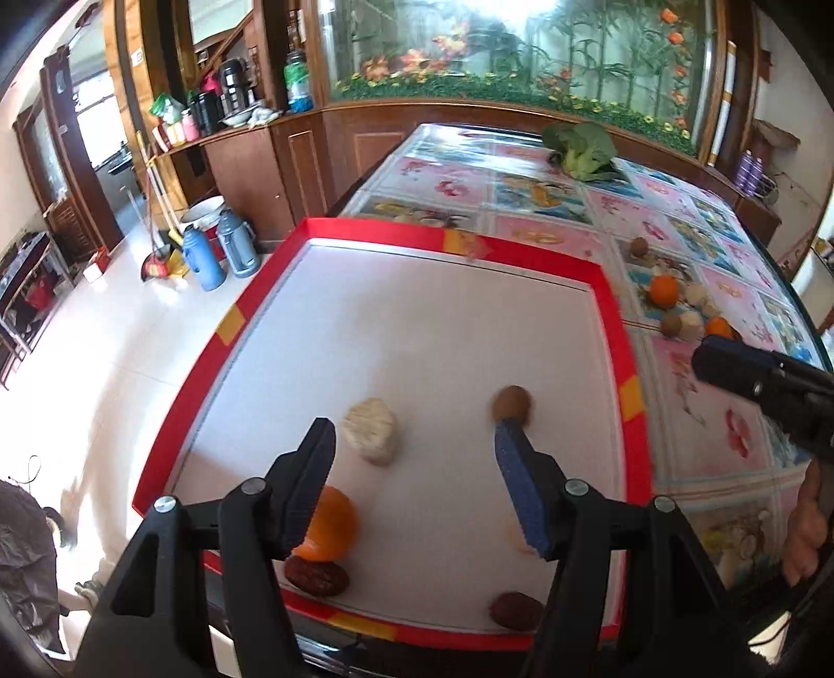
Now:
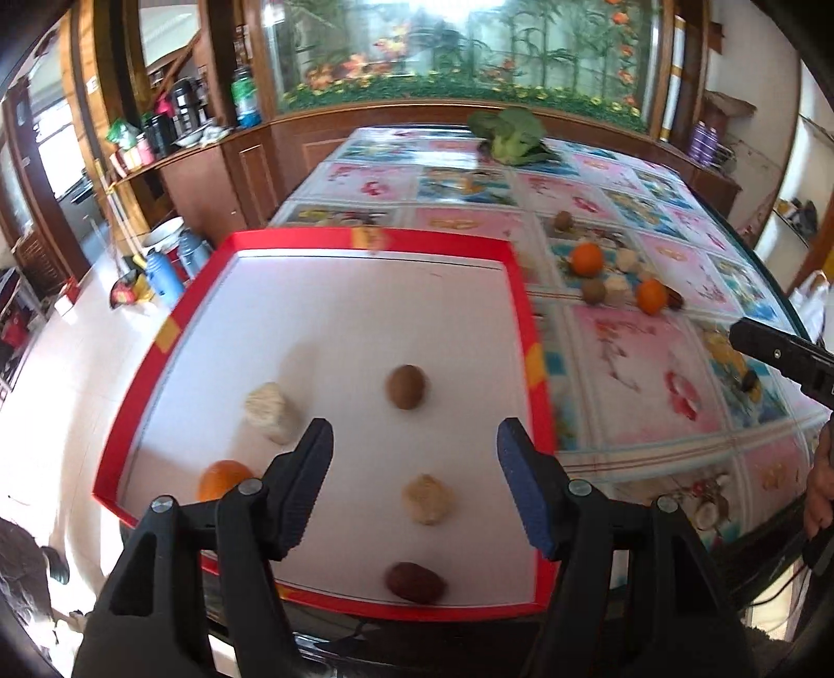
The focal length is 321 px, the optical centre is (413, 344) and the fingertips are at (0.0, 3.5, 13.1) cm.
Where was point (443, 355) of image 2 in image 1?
[544, 378]
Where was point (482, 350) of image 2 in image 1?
[580, 375]
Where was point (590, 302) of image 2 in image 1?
[667, 334]
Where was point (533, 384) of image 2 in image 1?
[629, 415]
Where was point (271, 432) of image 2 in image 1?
[376, 455]
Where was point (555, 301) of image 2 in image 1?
[636, 330]
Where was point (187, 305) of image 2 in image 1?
[254, 293]
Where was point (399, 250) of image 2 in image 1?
[492, 259]
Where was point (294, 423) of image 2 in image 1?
[395, 445]
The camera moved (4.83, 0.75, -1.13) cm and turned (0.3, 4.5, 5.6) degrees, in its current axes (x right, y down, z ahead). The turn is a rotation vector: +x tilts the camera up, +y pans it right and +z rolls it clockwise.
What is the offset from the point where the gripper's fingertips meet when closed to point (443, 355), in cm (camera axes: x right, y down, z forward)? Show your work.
Match in image 1: (544, 378)
Lens distortion: too large to triangulate
Estimated depth ≈ 20.3 cm
Right of the camera = (x - centre x) × depth / focal length = (443 - 413) × 20.3 / 321 = 1.9 cm
Down from the camera = (y - centre y) × depth / focal length = (355 - 344) × 20.3 / 321 = 0.7 cm
From the fingertips = (right, down, depth) - fingertips = (1.9, 0.7, 20.3) - (0.0, 3.5, 13.1) = (1.9, -2.8, 7.2) cm
Between the fingers? no
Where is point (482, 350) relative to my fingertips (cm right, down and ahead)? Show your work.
Match in image 1: (580, 375)
Lens distortion: too large to triangulate
Estimated depth ≈ 20.6 cm
Right of the camera = (x - centre x) × depth / focal length = (482 - 413) × 20.6 / 321 = 4.4 cm
Down from the camera = (y - centre y) × depth / focal length = (350 - 344) × 20.6 / 321 = 0.4 cm
From the fingertips = (right, down, depth) - fingertips = (4.4, 0.4, 20.6) - (0.0, 3.5, 13.1) = (4.4, -3.1, 7.5) cm
Between the fingers? no
